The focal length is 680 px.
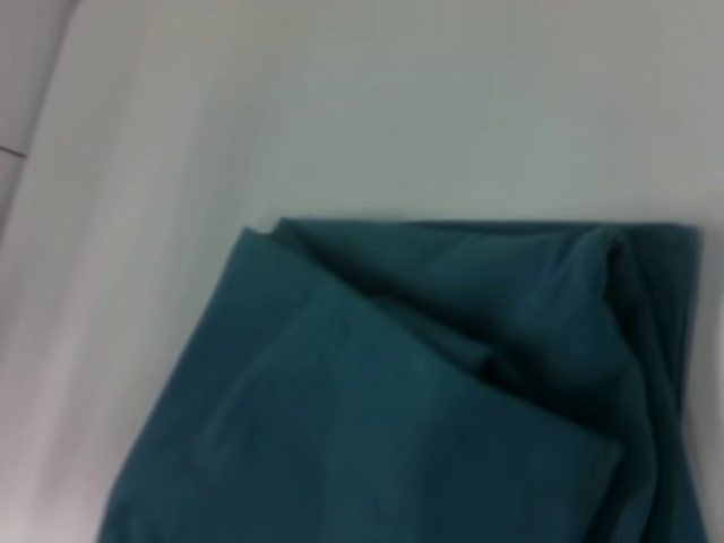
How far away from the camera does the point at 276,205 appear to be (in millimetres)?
419

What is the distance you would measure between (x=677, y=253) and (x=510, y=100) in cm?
11.2

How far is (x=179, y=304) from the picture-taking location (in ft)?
1.544

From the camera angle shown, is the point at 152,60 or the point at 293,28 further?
the point at 152,60

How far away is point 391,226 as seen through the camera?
0.343 metres

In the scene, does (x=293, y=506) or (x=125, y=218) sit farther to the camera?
(x=125, y=218)

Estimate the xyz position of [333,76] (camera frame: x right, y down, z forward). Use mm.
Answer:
(-21, -119, 412)

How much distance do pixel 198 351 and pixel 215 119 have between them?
179 millimetres

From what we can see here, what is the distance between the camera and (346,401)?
13.01 inches

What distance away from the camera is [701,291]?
0.786 feet

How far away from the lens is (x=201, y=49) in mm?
536

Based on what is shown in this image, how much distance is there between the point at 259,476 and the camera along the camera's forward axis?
1.182ft

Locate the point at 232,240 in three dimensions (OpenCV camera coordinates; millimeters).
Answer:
(-88, -22, 444)

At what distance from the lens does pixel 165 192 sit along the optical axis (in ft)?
1.710

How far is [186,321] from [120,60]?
311 mm

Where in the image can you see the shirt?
[430, 419]

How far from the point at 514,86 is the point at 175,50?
349mm
